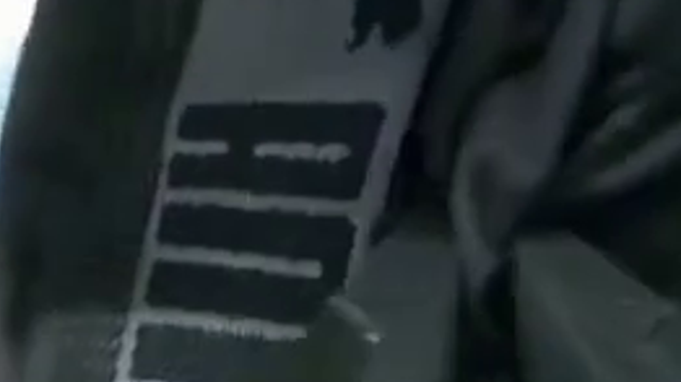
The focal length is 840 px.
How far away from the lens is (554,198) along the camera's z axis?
9.8cm

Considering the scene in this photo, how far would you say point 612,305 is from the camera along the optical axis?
7.5 centimetres

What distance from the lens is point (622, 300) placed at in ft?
0.249

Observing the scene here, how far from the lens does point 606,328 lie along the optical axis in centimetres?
7.1

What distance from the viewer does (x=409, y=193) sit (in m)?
0.107

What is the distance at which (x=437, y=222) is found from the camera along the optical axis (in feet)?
0.319
